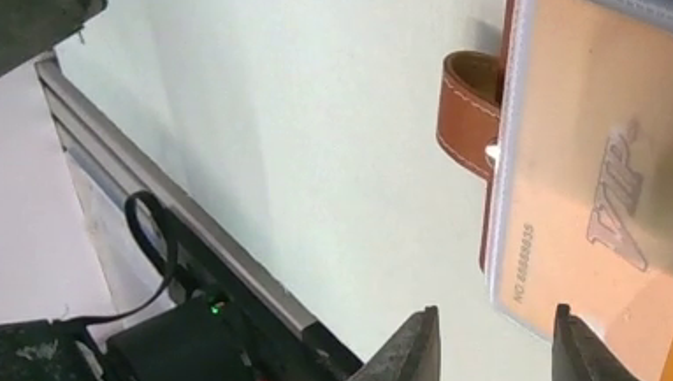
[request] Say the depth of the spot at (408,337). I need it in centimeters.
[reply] 12.4 centimeters or so.
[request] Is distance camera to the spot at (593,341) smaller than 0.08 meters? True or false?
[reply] False
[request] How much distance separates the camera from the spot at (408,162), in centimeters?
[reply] Around 24.1 centimeters.
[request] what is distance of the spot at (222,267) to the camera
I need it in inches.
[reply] About 16.5 inches.
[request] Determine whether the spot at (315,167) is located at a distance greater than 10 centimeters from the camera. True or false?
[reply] True
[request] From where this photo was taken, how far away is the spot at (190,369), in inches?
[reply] 15.5 inches or so.
